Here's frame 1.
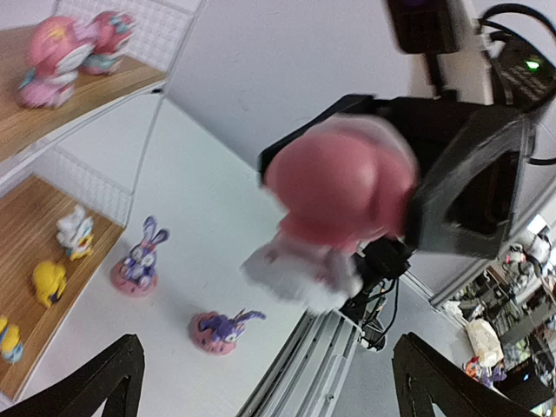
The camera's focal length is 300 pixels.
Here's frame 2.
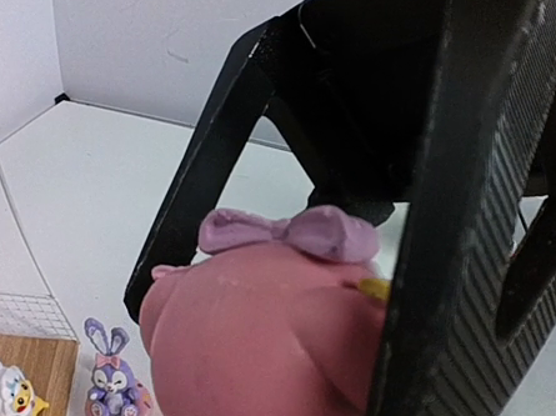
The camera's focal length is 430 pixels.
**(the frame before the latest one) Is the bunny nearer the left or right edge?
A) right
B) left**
B)

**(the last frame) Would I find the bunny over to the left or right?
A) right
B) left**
B)

